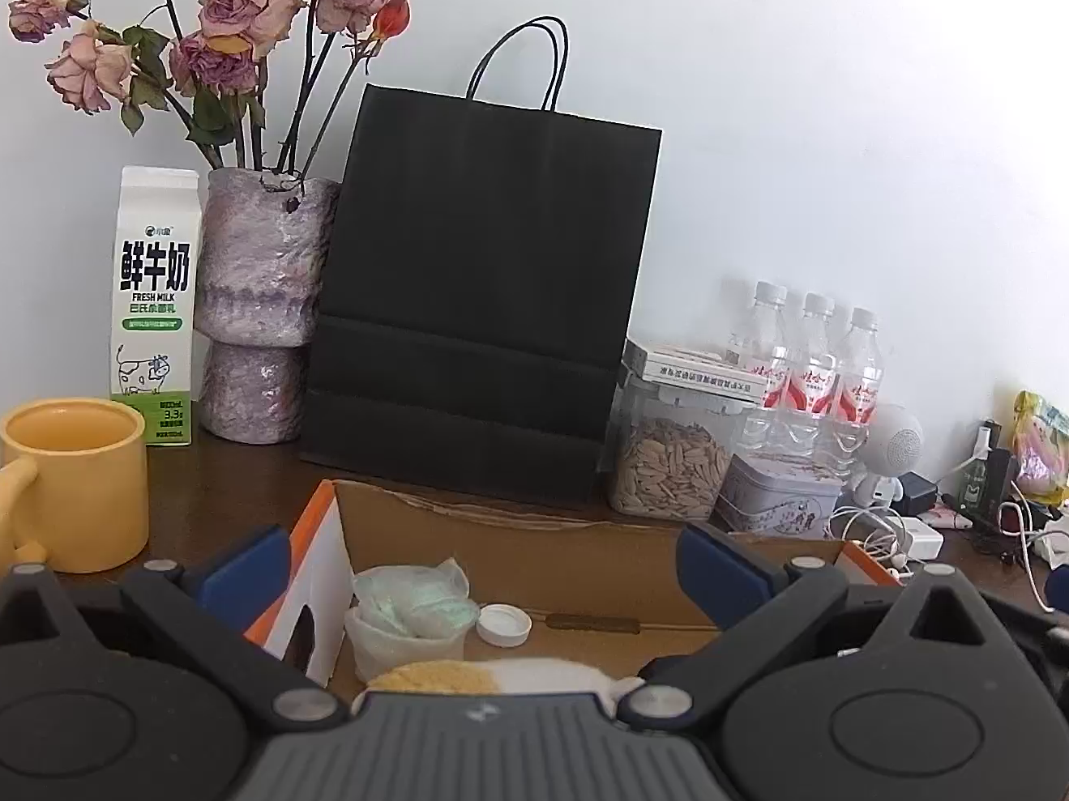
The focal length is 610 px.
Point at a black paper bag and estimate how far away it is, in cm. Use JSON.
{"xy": [485, 245], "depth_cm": 48.0}
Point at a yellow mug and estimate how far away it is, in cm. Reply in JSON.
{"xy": [66, 501], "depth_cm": 26.3}
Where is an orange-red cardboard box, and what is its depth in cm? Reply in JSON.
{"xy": [598, 589], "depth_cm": 33.4}
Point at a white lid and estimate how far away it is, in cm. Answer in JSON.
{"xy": [503, 625], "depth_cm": 31.1}
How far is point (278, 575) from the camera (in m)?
0.121
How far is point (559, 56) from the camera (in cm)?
53.9
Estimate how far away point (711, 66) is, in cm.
54.0
